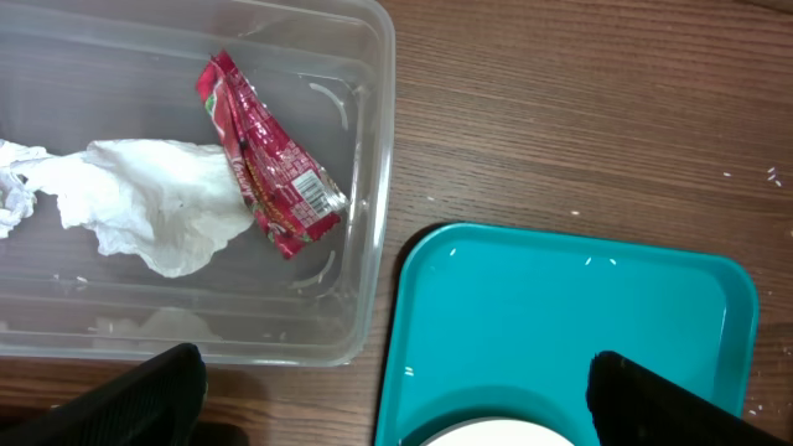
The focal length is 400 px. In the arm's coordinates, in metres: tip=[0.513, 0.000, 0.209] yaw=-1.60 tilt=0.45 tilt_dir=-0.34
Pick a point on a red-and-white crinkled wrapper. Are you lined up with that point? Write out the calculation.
Red-and-white crinkled wrapper: at (295, 200)
Going straight down, the gripper lands at: (364, 285)
Offset right in the picture ≈ -0.042 m
Offset up in the picture ≈ 0.046 m
Picture right, in the arm's axes = (cos(yaw), sin(yaw)) = (cos(-1.60), sin(-1.60)) = (-0.029, -1.000)
Picture up, in the arm's axes = (-sin(yaw), cos(yaw)) = (1.000, -0.029)
Move = offset right × picture right + offset up × picture up = -0.042 × (-0.029, -1.000) + 0.046 × (1.000, -0.029) = (0.047, 0.041) m
Target = tip + move = (0.513, 0.000) + (0.047, 0.041) = (0.560, 0.041) m
Distance to move = √(0.047² + 0.041²) = 0.062 m
Lined up (within 0.02 m)? 0.062 ≥ 0.02, so no
